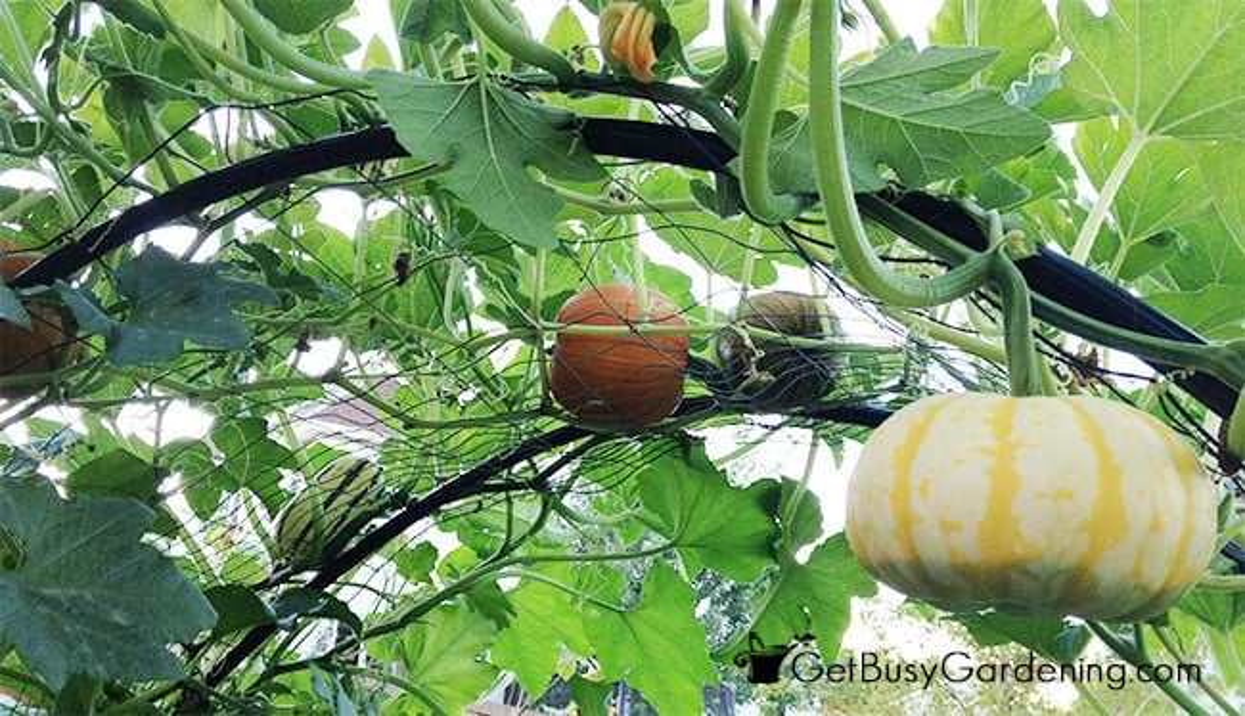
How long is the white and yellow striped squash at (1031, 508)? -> ~19.6 centimeters
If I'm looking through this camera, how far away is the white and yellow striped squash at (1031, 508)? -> ~103.2 centimeters
